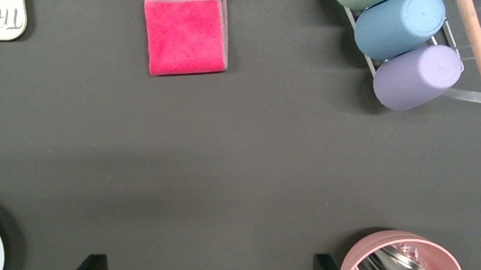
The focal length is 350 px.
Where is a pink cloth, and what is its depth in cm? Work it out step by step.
Position in the image: (186, 23)
Endpoints: (148, 34), (226, 30)
Size in pixels = sqrt((226 - 148)^2 + (34 - 30)^2) = 78 px
Actual size ≈ 11.9 cm
Distance = focal length * actual size / size in pixels = 350 * 11.9 / 78 = 53.4 cm
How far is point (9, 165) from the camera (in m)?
0.60
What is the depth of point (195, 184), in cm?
60.6
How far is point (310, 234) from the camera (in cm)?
62.5
